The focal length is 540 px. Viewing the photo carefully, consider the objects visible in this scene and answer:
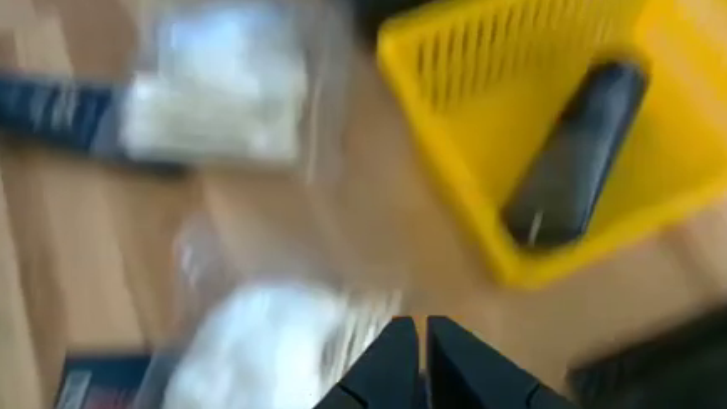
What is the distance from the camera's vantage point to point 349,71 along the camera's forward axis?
27.6 centimetres

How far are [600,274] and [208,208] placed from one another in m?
0.174

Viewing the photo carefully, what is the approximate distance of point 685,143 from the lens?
248 mm

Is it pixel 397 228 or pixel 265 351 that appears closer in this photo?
pixel 265 351

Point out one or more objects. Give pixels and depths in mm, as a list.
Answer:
- white packet [255, 366]: 191 mm

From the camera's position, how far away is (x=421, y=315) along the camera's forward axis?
22.1cm

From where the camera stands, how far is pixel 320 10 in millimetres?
295

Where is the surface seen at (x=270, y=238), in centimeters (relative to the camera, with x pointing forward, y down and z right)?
(23.9, 1.5, -4.1)

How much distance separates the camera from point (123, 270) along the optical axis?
0.235 metres

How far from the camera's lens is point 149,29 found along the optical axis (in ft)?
0.969

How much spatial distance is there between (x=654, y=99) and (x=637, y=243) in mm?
76

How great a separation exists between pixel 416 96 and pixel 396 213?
59mm

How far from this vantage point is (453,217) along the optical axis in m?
0.240

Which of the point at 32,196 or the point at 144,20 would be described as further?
the point at 144,20

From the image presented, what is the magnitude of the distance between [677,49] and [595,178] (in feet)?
0.314

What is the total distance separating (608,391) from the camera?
6.51 inches

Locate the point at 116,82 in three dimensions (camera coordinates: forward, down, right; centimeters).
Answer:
(28.1, -6.1, -12.5)

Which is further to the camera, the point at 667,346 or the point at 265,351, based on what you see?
the point at 265,351
